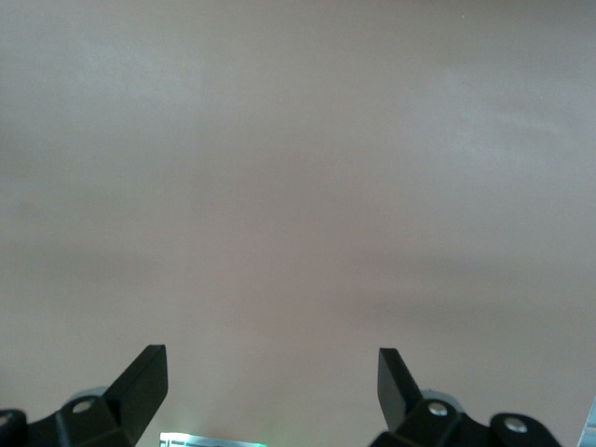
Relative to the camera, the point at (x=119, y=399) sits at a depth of 4 inches.
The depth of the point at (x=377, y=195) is 22 inches.
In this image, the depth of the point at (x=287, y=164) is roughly 22 inches.
